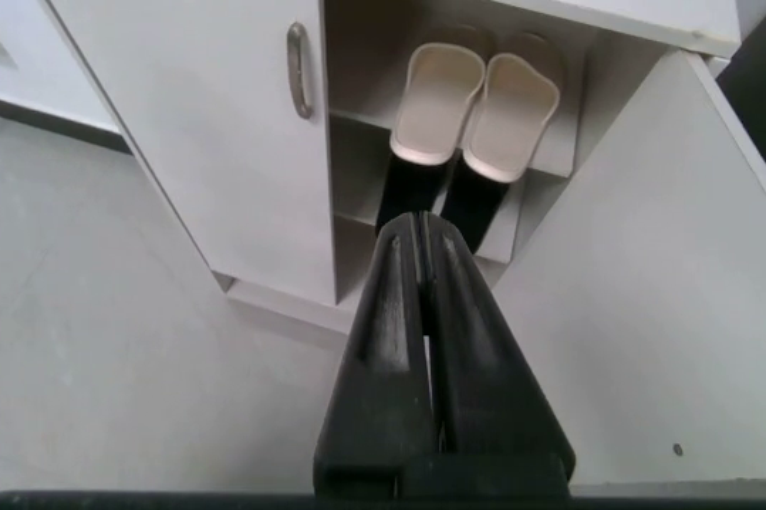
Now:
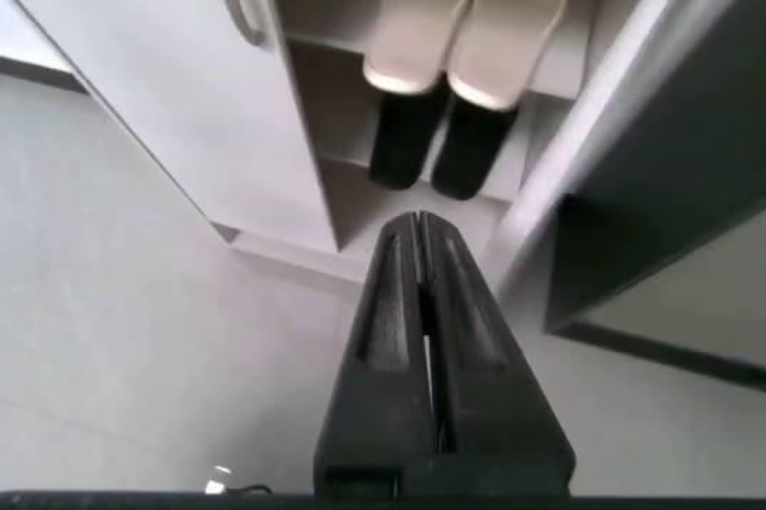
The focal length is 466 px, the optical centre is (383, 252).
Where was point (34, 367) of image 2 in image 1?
[9, 412]
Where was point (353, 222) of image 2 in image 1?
[353, 277]
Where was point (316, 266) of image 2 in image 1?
[310, 318]
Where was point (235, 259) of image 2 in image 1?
[229, 309]
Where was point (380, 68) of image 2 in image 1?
[404, 142]
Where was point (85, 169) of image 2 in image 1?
[84, 214]
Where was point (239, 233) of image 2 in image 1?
[236, 282]
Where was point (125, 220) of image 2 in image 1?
[121, 266]
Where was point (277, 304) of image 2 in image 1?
[269, 355]
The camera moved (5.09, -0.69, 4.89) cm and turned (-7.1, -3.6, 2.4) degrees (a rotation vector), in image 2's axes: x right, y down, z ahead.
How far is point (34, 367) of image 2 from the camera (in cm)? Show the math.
In image 1: (9, 412)
Lens distortion: small
Without the rotation = (9, 412) rotated by (7.1, 3.6, -2.4) degrees = (72, 358)
Parallax in x = 72 − 34 = 38 px
Pixels from centre = 72 − 383 = -311 px
Depth = (focal length × move right − pixels from centre × move ahead) / parallax = (466 × 5.09 − (-311) × 4.89) / 38 = (2371.94 − (-1520.79)) / 38 = 3892.73 / 38 = 102.4 cm
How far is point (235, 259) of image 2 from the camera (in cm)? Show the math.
In image 1: (229, 309)
Lens distortion: small
Without the rotation = (229, 309) rotated by (7.1, 3.6, -2.4) degrees = (263, 256)
Parallax in x = 263 − 235 = 28 px
Pixels from centre = 263 − 383 = -120 px
Depth = (focal length × move right − pixels from centre × move ahead) / parallax = (466 × 5.09 − (-120) × 4.89) / 28 = (2371.94 − (-586.8)) / 28 = 2958.74 / 28 = 105.7 cm
